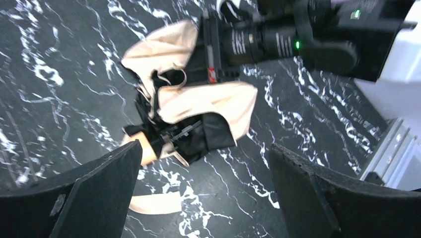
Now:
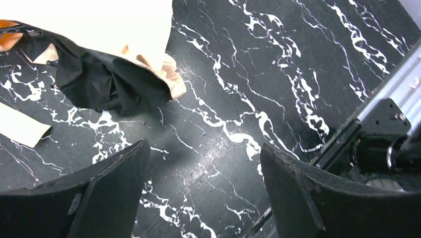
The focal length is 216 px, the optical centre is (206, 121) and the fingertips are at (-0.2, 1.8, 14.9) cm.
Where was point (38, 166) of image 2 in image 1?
[140, 232]
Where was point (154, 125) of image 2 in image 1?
[222, 196]
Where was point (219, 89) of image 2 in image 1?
[264, 168]
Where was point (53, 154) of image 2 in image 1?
[151, 222]
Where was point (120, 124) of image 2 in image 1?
[199, 197]
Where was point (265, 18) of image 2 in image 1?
[291, 115]
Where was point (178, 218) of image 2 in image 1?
out of view
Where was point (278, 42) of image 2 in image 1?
[300, 132]
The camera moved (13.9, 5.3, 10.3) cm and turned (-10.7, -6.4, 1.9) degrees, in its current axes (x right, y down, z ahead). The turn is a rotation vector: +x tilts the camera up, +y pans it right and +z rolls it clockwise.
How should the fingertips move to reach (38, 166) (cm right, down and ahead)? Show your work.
Same point in image 1: (140, 232)
Lens distortion: small
Corrected for the turn = (140, 232) rotated by (10.7, 6.4, -1.9) degrees = (172, 184)
Shift in x = 172 − 38 = 134 px
Pixels from centre = 172 − 206 = -34 px
Depth = (focal length × move right − pixels from centre × move ahead) ÷ shift = (216 × 13.9 − (-34) × 10.3) ÷ 134 = (3002.4 − (-350.2)) ÷ 134 = 3352.6 ÷ 134 = 25.0 cm
Right of the camera ≈ -19.8 cm
Down from the camera ≈ 5.3 cm
Offset = (right, down, depth) − fingertips = (-19.8, 5.3, 25.0) − (-0.2, 1.8, 14.9) = (-19.6, 3.5, 10.1) cm
Is that point where the fingertips would close? no
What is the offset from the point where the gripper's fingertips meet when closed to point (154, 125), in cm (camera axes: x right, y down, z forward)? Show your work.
Same point in image 1: (222, 196)
Lens distortion: small
Corrected for the turn = (222, 196) rotated by (10.7, 6.4, -1.9) degrees = (247, 153)
Shift in x = 247 − 154 = 93 px
Pixels from centre = 247 − 206 = 41 px
Depth = (focal length × move right − pixels from centre × move ahead) ÷ shift = (216 × 13.9 − 41 × 10.3) ÷ 93 = (3002.4 − 422.3) ÷ 93 = 2580.1 ÷ 93 = 27.7 cm
Right of the camera = (x − centre x) × depth ÷ focal length = (154 − 206) × 27.7 ÷ 216 = -6.7 cm
Down from the camera = (y − centre y) × depth ÷ focal length = (125 − 121) × 27.7 ÷ 216 = 0.5 cm
Offset = (right, down, depth) − fingertips = (-6.7, 0.5, 27.7) − (-0.2, 1.8, 14.9) = (-6.5, -1.3, 12.8) cm
Is that point where the fingertips would close? no
